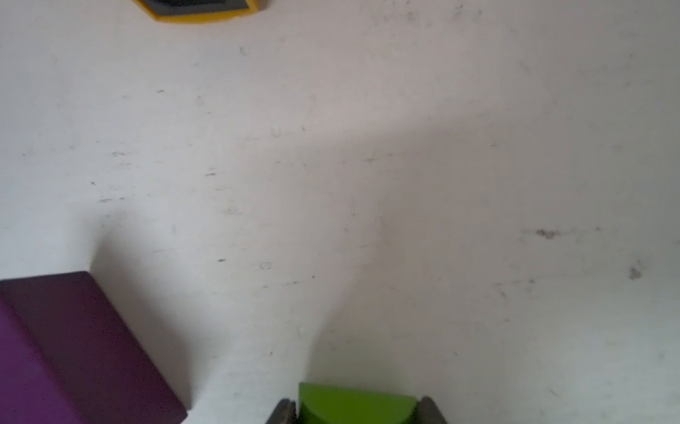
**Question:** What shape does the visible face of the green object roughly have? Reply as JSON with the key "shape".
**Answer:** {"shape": "rectangle"}

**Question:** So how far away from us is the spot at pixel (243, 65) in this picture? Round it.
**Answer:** Somewhere near 0.11 meters.

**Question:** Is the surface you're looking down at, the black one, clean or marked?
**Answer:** It's whitish, not black, and marked.

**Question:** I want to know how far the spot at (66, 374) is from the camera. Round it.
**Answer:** Close to 0.09 meters.

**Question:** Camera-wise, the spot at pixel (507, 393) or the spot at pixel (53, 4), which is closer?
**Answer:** The spot at pixel (507, 393) is in front.

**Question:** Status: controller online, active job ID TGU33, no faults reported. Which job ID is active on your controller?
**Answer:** TGU33

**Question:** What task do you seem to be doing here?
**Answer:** I seem to be picking up or placing a green block with my gripper.

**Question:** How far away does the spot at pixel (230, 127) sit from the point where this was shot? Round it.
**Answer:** 0.11 meters.

